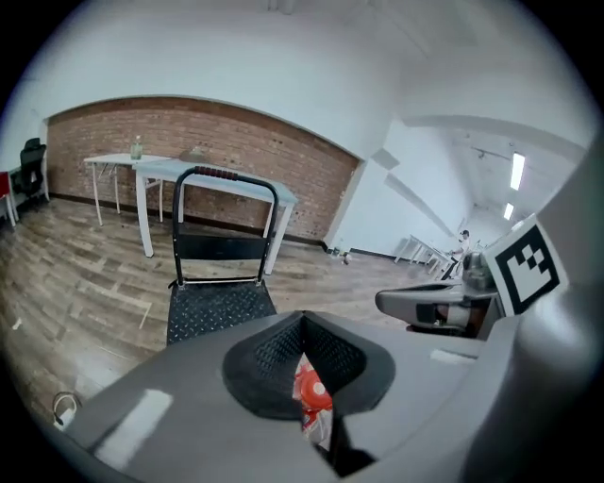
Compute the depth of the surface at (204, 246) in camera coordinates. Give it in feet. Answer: about 2.0 ft
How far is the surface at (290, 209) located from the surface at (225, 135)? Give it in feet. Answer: about 3.8 ft
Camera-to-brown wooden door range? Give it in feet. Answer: This photo doesn't show any brown wooden door.
